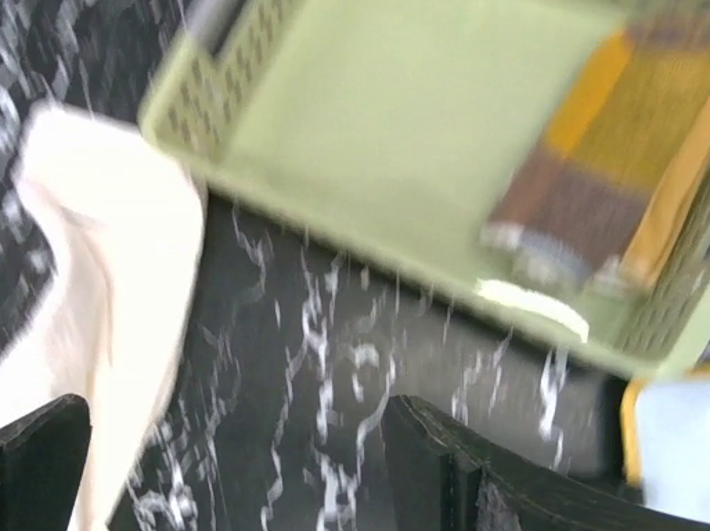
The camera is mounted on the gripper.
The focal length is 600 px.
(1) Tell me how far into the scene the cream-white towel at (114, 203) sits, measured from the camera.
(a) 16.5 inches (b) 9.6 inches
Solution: a
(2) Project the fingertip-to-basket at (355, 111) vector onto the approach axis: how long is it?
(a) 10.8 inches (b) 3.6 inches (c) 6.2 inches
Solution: a
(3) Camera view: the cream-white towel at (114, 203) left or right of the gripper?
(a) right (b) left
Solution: b
